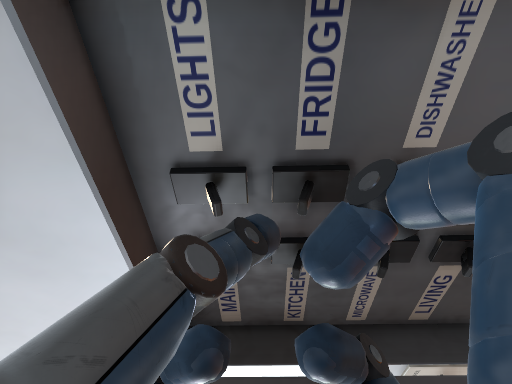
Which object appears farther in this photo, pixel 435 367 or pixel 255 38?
pixel 435 367

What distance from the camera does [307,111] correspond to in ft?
0.612

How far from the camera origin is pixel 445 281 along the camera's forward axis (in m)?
0.301

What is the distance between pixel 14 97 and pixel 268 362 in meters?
0.303

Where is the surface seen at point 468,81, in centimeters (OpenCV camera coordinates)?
(11.0, -5.7, 17.5)

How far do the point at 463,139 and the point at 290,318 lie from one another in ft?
0.772

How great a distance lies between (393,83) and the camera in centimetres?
17.6

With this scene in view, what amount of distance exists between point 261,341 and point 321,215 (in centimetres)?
17.5

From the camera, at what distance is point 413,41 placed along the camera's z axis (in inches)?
6.37

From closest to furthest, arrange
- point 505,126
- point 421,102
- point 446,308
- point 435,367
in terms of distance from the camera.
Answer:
point 505,126 < point 421,102 < point 446,308 < point 435,367

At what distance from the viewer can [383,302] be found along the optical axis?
0.327 m

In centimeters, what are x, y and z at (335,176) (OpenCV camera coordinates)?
(5.0, -1.0, 21.1)

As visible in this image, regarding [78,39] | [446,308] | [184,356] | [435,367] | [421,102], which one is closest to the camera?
[184,356]

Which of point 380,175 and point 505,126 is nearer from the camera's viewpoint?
point 505,126

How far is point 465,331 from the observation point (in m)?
0.349

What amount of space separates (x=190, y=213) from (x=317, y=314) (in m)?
0.184

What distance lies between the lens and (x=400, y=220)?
10.1 cm

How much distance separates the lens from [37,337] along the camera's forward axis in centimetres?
6.1

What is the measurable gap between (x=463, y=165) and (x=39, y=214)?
31.2cm

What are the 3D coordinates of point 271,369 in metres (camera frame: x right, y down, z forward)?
(0.024, 0.274, 0.523)

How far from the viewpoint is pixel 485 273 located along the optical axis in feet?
0.202

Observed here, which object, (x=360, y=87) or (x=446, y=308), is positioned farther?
(x=446, y=308)

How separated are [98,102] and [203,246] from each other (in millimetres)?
116
